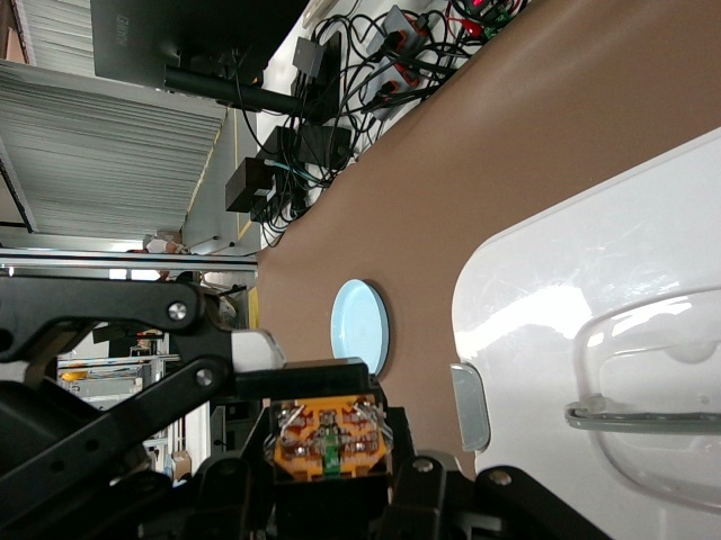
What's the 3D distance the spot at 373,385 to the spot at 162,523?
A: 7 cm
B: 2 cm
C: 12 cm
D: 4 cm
A: 7 cm
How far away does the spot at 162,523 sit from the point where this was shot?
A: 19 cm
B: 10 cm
B: 10 cm
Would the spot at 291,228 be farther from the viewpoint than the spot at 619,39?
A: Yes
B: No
A: Yes
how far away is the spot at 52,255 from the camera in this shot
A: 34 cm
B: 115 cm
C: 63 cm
B: 115 cm
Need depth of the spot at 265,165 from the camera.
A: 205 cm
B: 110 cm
B: 110 cm
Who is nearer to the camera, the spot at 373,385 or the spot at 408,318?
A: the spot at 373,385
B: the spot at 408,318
A: the spot at 373,385
